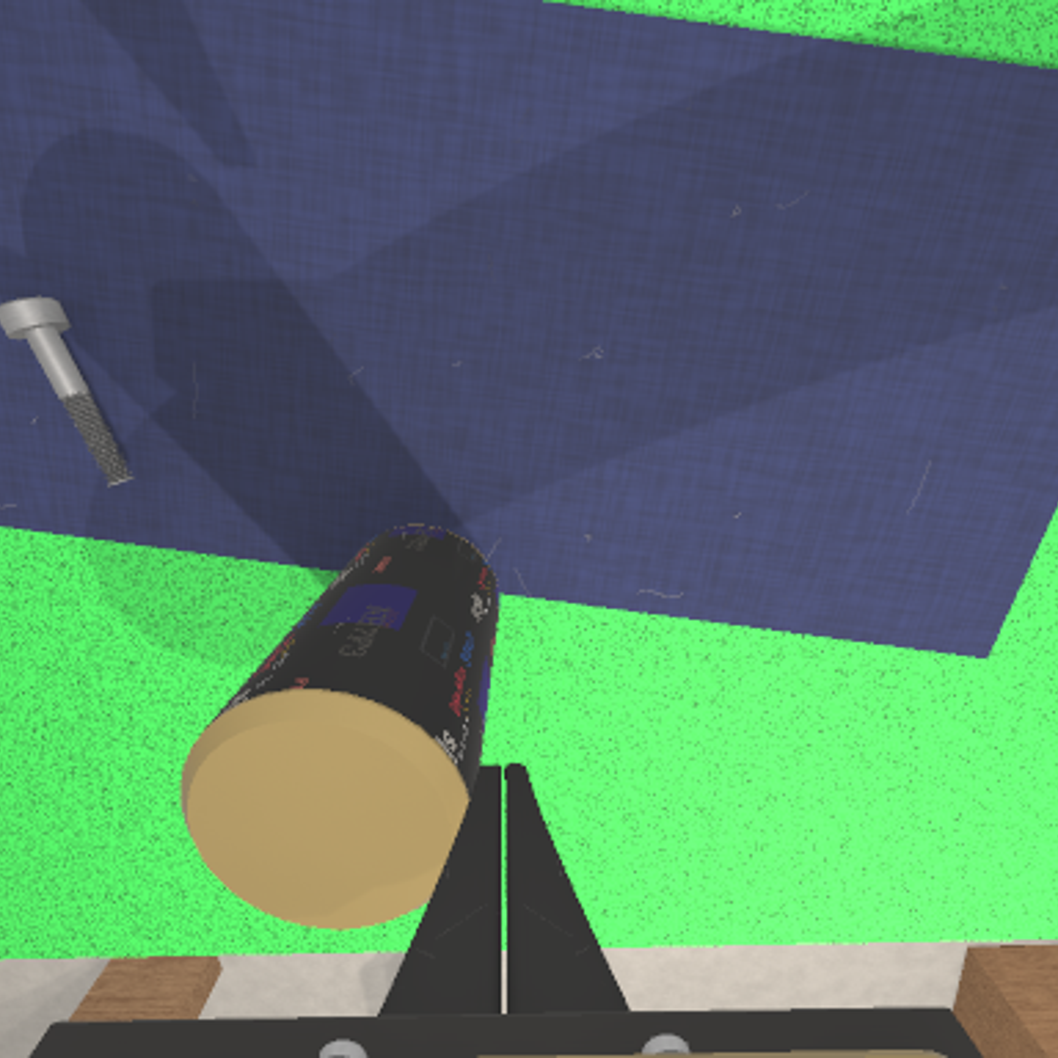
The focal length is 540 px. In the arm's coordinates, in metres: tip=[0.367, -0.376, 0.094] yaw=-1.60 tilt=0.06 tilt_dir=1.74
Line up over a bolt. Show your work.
Bolt: pixel (64, 376)
Where the gripper would land: (517, 555)
Offset right in the picture: about -0.165 m
Offset up in the picture: about 0.073 m
Picture right, in the arm's axes = (cos(yaw), sin(yaw)) = (cos(-1.60), sin(-1.60)) = (-0.029, -1.000)
Picture up, in the arm's axes = (-sin(yaw), cos(yaw)) = (1.000, -0.029)
Move = offset right * picture right + offset up * picture up = -0.165 * (-0.029, -1.000) + 0.073 * (1.000, -0.029) = (0.078, 0.163) m
Target = tip + move = (0.367, -0.376) + (0.078, 0.163) = (0.445, -0.213) m
Length of the move = sqrt(0.078^2 + 0.163^2) = 0.181 m
Lined up already (within 0.02 m)? 0.181 >= 0.02, so no
